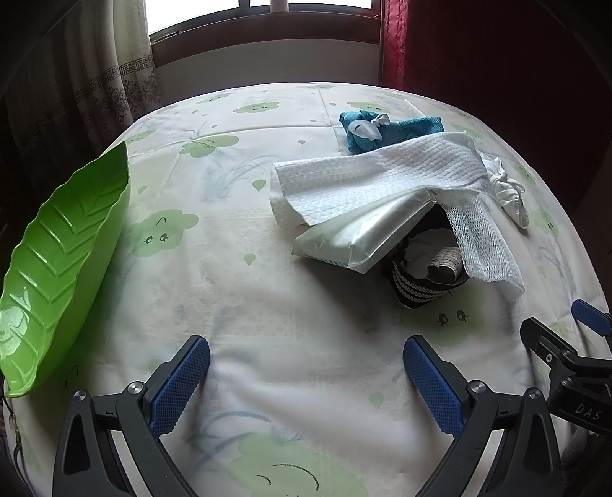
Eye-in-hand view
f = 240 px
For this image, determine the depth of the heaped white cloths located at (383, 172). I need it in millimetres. 145 millimetres
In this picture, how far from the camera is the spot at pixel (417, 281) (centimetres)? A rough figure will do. 11 centimetres
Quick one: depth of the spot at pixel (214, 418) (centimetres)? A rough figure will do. 9 centimetres
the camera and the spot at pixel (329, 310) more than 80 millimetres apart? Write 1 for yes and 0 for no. 1
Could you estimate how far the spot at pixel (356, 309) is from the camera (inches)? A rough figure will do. 5 inches
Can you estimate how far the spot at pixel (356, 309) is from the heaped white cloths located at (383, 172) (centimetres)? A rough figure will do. 9 centimetres
